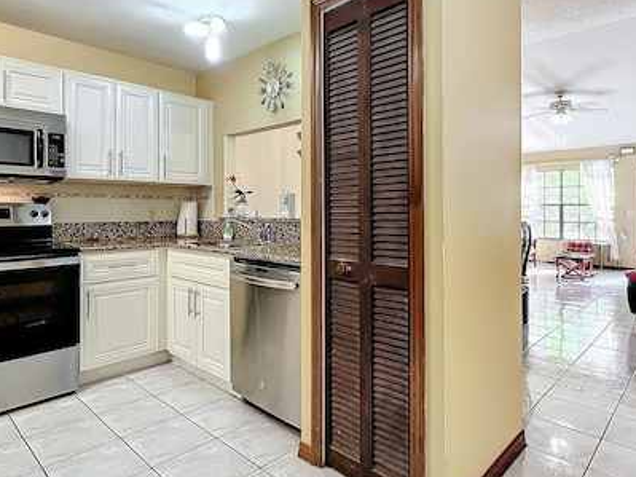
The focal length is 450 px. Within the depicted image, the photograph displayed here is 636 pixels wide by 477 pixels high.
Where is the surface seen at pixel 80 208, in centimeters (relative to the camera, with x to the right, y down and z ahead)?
(-189, -25, 346)

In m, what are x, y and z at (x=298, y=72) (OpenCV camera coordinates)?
(-0.15, -1.23, 3.23)

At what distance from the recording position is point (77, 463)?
212 cm

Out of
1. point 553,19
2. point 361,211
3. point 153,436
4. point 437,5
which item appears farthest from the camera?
point 553,19

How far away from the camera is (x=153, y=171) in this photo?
356cm

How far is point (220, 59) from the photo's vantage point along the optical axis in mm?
3745

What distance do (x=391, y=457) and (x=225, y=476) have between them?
744 mm

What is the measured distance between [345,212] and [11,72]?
2.47m

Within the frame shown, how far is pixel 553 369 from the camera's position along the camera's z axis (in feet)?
11.1

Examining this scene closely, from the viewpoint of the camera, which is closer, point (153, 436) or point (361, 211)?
point (361, 211)

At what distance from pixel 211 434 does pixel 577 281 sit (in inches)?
272

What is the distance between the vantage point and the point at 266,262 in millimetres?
2462

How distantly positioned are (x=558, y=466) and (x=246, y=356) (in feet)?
5.37

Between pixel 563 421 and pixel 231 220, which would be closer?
pixel 563 421

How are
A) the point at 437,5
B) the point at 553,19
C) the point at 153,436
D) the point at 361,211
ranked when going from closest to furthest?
the point at 437,5 < the point at 361,211 < the point at 153,436 < the point at 553,19

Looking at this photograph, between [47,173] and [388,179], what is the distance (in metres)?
2.41

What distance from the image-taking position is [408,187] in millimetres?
1703

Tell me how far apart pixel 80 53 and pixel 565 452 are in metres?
4.10

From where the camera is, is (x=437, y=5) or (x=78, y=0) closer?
(x=437, y=5)

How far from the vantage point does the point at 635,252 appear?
8.85 metres

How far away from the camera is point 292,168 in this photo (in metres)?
4.08

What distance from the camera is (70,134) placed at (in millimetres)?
3095

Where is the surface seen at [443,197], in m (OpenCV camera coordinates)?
(0.45, -0.15, 1.62)
